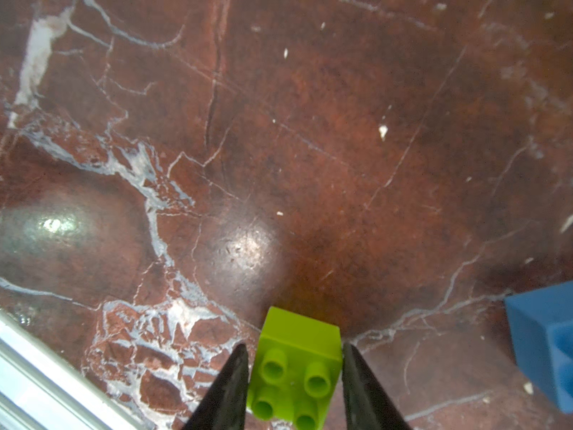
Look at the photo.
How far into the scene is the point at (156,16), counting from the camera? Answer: About 9.3 cm.
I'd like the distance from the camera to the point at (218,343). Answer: It's 11.4 cm away.
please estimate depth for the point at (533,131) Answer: I'd estimate 8.2 cm.
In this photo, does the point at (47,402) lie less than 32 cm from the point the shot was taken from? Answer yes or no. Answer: yes
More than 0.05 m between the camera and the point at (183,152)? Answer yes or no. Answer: yes
